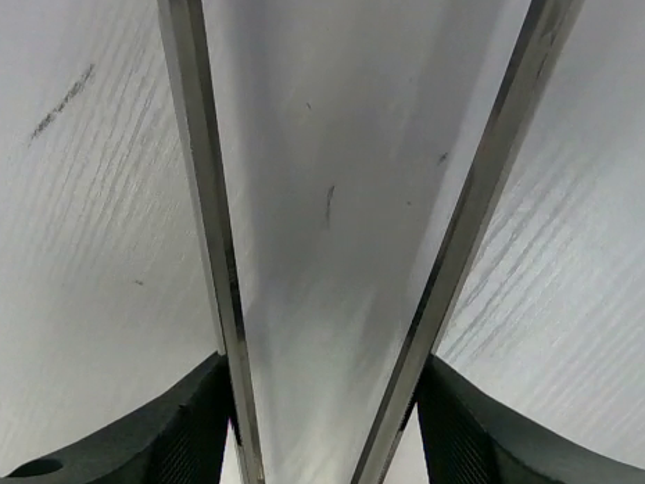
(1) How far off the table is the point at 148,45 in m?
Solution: 0.000
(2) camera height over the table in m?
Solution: 0.127
